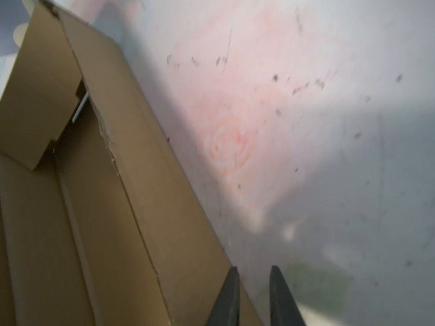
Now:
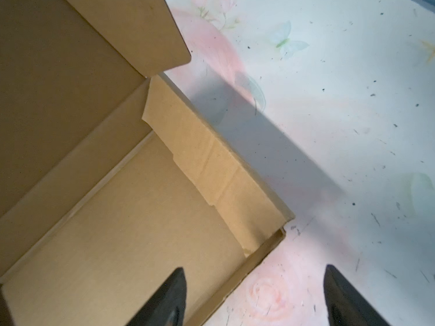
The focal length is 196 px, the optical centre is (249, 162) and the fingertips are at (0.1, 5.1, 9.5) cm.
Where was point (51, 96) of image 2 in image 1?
out of view
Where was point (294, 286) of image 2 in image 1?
[247, 111]
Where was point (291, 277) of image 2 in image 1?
[239, 106]
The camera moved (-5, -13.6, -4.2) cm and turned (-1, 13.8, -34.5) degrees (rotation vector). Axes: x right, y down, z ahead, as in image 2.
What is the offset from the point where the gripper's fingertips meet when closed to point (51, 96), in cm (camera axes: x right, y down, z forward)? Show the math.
Same point in image 1: out of view, so can't triangulate
Estimated depth ≈ 13.1 cm
Right of the camera ≈ -13.3 cm
Down from the camera ≈ -4.2 cm
Offset = (right, down, depth) - fingertips = (-13.3, -4.2, 13.1) - (0.1, 5.1, 9.5) = (-13.4, -9.3, 3.6) cm
Would closing now pinch that exact spot? no
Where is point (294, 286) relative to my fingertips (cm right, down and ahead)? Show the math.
Same point in image 1: (247, 111)
Lens distortion: small
Corrected for the turn = (247, 111) rotated by (1, -13.8, 34.5) degrees = (233, 101)
Shift in y = 101 - 286 = -185 px
Pixels from centre = 101 - 162 = -61 px
Depth = (focal length × move down - pixels from centre × move ahead) / shift = (196 × (-13.6) - (-61) × (-4.2)) / (-185) = (-2665.6 - 256.2) / (-185) = -2921.8 / (-185) = 15.8 cm
Right of the camera ≈ 3.7 cm
Down from the camera ≈ 9.3 cm
Offset = (right, down, depth) - fingertips = (3.7, 9.3, 15.8) - (0.1, 5.1, 9.5) = (3.6, 4.2, 6.3) cm
Would closing now pinch that exact spot? no
